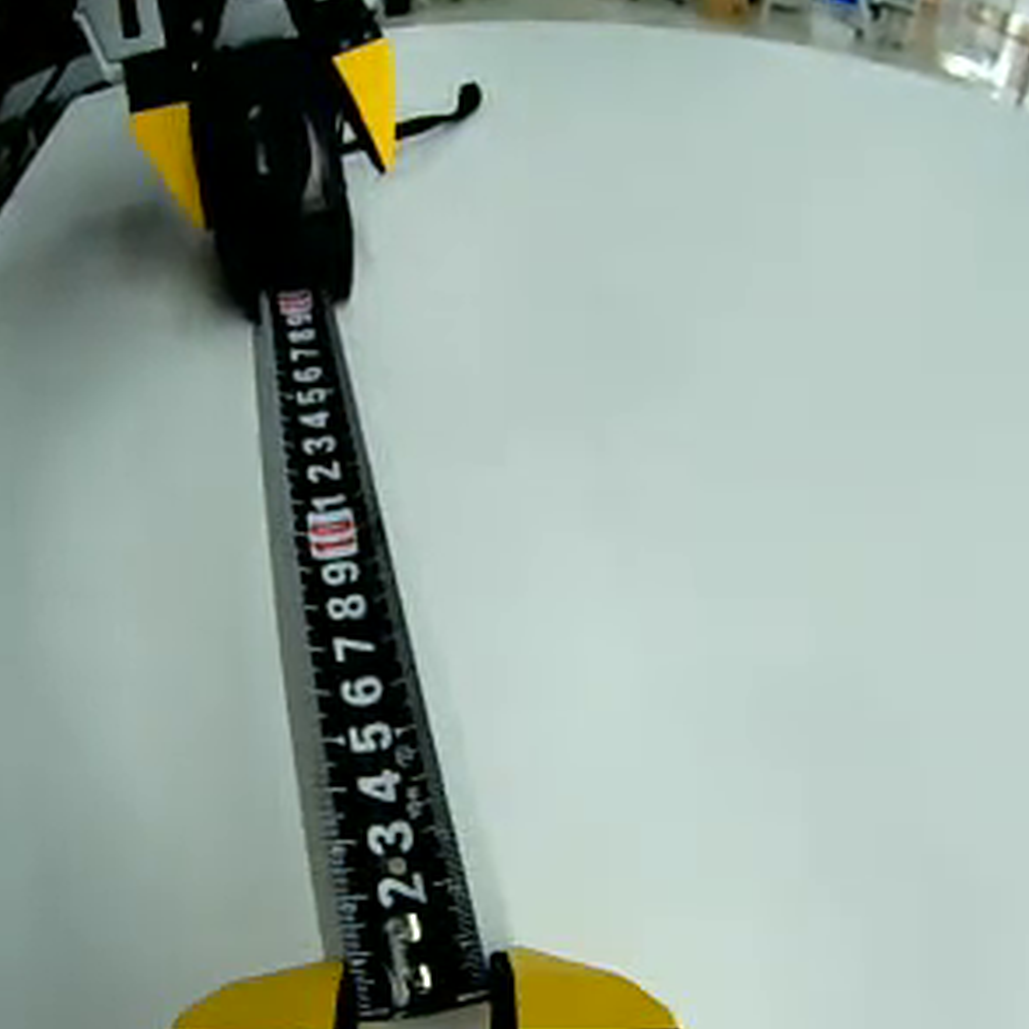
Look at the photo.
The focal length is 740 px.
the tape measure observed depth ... 11.6 cm
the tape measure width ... 2.5 cm
